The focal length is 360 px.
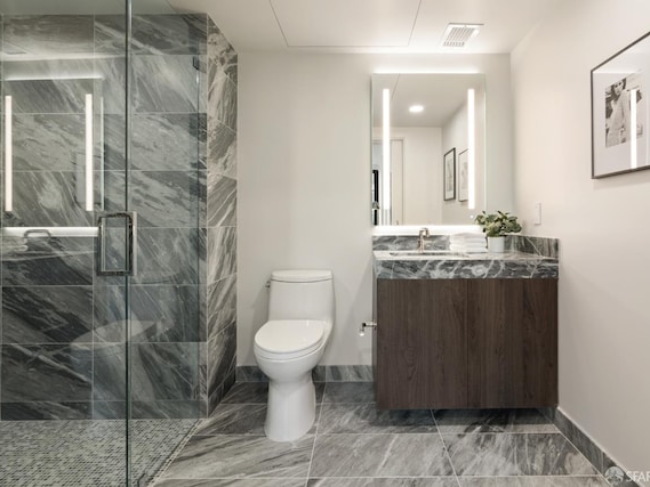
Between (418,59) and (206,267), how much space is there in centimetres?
196

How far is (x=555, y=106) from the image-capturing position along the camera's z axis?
76.1 inches

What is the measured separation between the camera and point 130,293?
1.74 m

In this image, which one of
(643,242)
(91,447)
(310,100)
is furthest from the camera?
(310,100)

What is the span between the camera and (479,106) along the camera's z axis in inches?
98.8

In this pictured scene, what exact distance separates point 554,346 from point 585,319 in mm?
268

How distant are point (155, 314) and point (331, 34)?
6.28ft

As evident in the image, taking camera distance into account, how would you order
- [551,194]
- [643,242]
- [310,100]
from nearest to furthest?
[643,242] < [551,194] < [310,100]

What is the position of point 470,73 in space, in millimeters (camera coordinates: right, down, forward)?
(980, -1154, 2498)

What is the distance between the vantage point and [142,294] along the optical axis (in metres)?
1.79

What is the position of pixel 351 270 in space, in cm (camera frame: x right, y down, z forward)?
(18, 19, 251)

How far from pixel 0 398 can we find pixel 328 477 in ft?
5.18

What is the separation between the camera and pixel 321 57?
97.6 inches

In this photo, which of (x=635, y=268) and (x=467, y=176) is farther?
(x=467, y=176)

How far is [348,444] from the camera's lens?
70.3 inches

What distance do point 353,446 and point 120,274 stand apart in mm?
1415

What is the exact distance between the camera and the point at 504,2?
75.7 inches

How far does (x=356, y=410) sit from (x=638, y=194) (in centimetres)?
168

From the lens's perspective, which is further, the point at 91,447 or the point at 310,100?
the point at 310,100

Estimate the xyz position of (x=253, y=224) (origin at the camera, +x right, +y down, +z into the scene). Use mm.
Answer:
(-498, -134, 2498)

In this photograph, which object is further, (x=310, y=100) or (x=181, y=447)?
(x=310, y=100)

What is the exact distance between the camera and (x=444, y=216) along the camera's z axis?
2523 millimetres

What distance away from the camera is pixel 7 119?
65.2 inches
